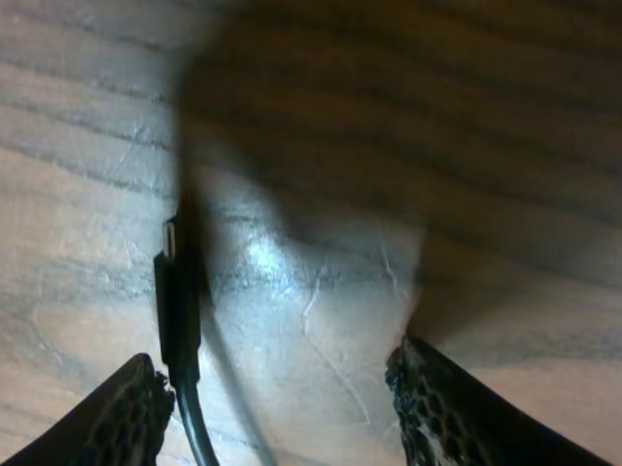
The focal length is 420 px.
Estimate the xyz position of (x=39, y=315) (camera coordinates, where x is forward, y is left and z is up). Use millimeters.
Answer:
(98, 68, -21)

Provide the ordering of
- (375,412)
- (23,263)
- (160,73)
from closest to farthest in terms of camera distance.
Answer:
(160,73), (23,263), (375,412)

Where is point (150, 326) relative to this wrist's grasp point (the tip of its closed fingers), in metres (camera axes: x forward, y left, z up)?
(0.004, 0.028, 0.012)

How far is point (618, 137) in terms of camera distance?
75 mm

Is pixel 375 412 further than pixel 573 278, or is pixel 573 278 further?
pixel 375 412

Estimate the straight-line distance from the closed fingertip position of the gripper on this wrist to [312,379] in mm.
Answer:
16

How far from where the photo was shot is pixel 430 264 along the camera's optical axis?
8.8 centimetres

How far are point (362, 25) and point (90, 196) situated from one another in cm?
6.0

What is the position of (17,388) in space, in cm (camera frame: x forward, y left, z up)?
(11.3, 8.5, -4.5)

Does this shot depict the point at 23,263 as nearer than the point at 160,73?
No

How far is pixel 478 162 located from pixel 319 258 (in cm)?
3.5

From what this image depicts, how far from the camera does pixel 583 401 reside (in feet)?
0.35

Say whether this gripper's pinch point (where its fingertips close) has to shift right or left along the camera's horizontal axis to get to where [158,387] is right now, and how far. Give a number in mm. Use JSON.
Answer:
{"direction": "left", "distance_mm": 21}

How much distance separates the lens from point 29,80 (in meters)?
0.07

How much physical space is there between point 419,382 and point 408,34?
0.06 m

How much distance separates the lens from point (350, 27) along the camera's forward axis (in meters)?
0.07

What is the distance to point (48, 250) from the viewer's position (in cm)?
8.9

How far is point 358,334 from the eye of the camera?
0.10m

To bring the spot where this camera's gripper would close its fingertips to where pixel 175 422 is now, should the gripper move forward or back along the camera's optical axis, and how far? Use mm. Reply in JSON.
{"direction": "forward", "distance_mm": 21}

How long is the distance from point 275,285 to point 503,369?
5.7cm

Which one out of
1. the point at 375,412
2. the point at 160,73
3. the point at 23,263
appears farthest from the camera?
the point at 375,412

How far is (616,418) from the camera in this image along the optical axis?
0.358ft

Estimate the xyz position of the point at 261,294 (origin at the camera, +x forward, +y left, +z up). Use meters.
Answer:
(0.093, 0.011, -0.014)

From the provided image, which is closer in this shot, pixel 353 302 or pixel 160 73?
pixel 160 73

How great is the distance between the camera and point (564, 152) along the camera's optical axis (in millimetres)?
76
